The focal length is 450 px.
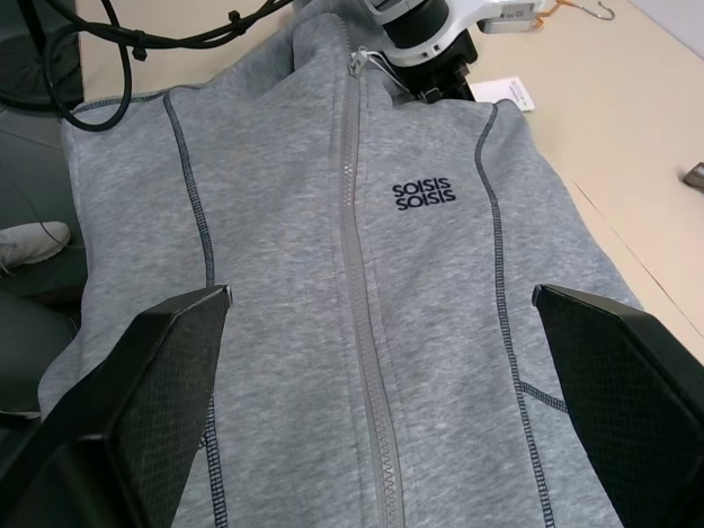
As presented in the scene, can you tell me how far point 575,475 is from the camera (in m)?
0.22

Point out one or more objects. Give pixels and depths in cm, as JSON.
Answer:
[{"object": "small dark chest logo", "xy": [424, 195], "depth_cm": 30.4}]

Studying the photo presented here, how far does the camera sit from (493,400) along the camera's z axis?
0.23 metres

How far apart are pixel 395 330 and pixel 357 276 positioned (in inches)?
1.62

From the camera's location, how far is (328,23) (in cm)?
33.1

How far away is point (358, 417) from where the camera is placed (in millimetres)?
219

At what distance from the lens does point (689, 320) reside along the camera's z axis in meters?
0.33

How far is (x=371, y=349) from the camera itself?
24.2cm

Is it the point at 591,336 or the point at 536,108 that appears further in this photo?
the point at 536,108

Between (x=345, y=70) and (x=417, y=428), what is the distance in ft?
0.81

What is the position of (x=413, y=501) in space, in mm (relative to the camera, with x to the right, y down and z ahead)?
(28, 108, 201)

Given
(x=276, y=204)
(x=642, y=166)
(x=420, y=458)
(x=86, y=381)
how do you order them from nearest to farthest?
(x=86, y=381)
(x=420, y=458)
(x=276, y=204)
(x=642, y=166)

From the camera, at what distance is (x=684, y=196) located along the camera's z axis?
41.8cm

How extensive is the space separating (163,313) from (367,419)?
16.4 centimetres

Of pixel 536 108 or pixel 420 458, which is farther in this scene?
pixel 536 108

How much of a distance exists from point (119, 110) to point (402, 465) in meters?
0.30

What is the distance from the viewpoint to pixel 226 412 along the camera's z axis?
8.37 inches

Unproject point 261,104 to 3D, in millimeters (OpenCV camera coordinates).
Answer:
(-65, -115, 317)
